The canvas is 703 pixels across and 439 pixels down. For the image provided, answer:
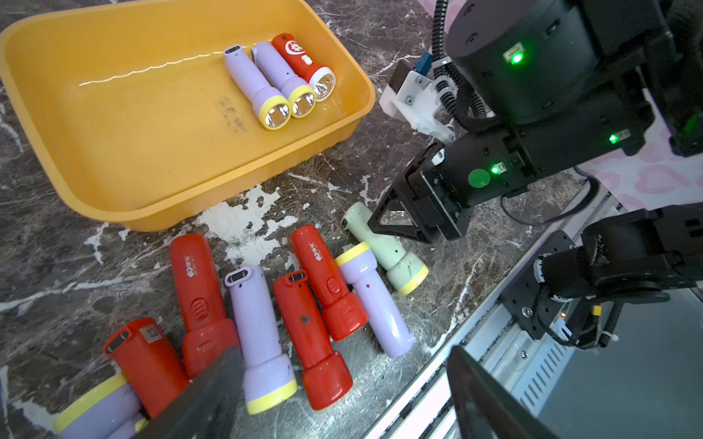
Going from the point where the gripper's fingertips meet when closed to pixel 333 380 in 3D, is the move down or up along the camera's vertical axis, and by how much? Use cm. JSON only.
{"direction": "down", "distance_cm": 9.2}

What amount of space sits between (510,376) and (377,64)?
20.47 inches

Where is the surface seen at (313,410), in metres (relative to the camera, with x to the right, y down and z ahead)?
(-0.031, 0.183, 0.249)

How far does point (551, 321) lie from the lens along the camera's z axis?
350 millimetres

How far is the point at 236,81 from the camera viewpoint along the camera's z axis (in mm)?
347

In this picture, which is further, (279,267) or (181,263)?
(279,267)

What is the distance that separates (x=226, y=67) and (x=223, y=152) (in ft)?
0.404

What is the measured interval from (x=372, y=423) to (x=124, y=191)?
36.2 cm

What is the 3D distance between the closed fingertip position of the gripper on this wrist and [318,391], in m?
0.167

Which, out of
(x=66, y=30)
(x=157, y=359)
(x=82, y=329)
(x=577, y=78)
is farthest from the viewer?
(x=66, y=30)

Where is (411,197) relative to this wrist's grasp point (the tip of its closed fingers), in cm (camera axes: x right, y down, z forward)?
(5.8, -6.7, 11.8)

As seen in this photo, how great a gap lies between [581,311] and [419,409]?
1.009 ft

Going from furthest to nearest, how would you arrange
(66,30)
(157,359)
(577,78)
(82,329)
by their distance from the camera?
(66,30) > (82,329) > (157,359) > (577,78)

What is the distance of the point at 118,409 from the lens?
0.187 m

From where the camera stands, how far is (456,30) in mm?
145

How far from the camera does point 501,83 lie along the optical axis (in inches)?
5.12

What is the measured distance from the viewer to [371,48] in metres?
0.495

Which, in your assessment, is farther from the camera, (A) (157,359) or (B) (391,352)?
(B) (391,352)

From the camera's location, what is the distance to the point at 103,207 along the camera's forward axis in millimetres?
248

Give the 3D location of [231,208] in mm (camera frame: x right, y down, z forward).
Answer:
(-139, -11, 304)

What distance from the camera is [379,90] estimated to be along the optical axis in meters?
0.454

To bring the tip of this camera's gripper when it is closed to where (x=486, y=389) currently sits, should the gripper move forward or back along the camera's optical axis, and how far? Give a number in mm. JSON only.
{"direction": "back", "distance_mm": 25}

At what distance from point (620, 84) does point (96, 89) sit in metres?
0.491

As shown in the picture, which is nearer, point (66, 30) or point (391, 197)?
point (391, 197)

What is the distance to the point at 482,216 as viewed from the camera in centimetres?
40.6

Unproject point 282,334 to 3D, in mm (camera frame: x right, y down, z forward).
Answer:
(-67, 119, 268)

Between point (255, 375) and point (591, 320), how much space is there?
47.5 cm
